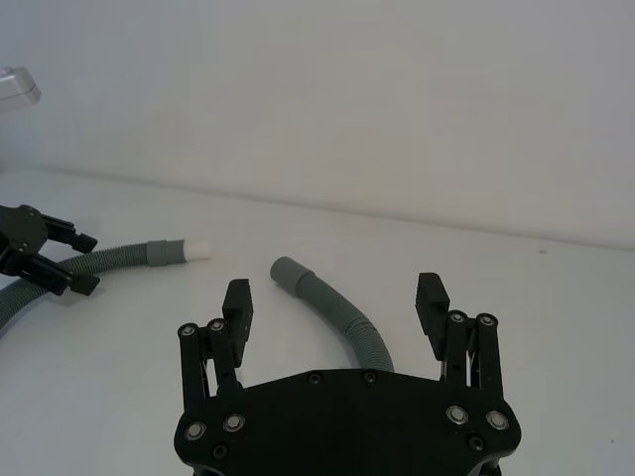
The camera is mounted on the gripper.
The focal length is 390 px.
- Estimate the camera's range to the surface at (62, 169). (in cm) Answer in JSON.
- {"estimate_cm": 63.4}
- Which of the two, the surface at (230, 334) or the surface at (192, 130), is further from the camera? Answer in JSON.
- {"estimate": "surface at (192, 130)"}
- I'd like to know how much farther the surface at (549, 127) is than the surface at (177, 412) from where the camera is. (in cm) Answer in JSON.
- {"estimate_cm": 11.2}
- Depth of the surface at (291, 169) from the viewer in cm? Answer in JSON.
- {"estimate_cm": 49.3}
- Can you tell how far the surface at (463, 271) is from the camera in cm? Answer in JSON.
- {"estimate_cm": 37.5}
